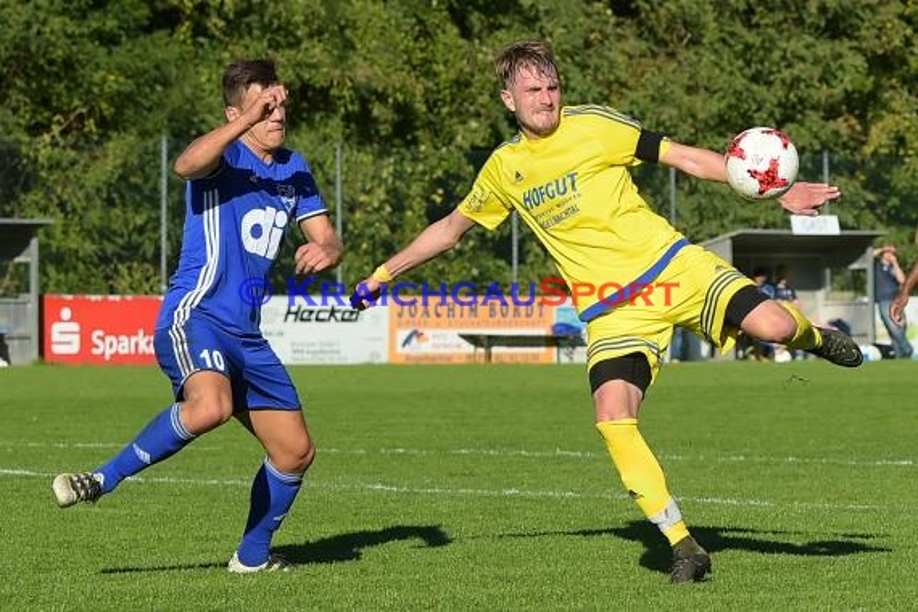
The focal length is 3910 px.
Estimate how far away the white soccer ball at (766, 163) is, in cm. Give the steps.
Endpoints: (725, 163), (799, 163)
Physical size ~ 30.3 cm
Size in pixels = 799 - 725 = 74 px
Depth = focal length * physical size / size in pixels = 3910 * 30.3 / 74 = 1601.0 cm
